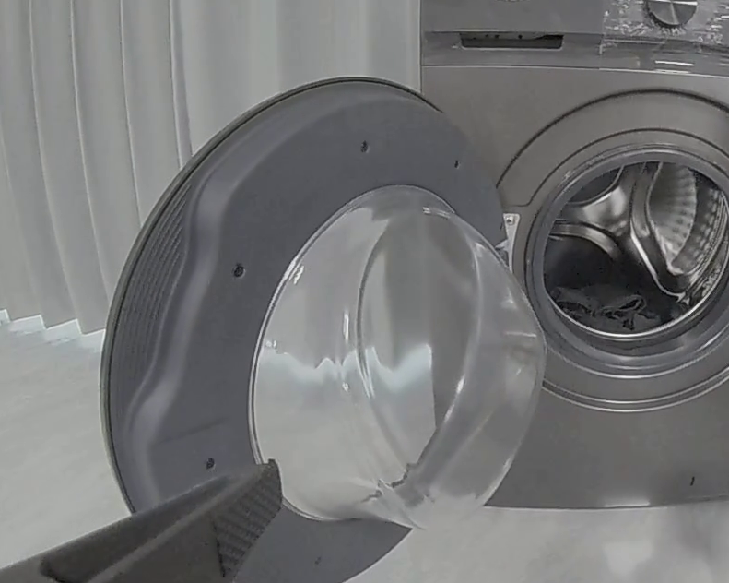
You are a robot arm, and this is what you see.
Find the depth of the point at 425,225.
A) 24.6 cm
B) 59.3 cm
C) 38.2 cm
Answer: C
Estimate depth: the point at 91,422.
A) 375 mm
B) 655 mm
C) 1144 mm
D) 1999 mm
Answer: C
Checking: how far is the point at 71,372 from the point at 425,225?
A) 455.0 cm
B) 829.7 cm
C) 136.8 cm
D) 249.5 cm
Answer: C
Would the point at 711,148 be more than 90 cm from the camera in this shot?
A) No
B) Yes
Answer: A
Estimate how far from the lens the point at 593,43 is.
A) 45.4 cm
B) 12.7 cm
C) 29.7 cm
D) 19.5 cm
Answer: A
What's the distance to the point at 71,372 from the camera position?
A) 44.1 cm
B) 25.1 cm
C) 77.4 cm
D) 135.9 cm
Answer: D
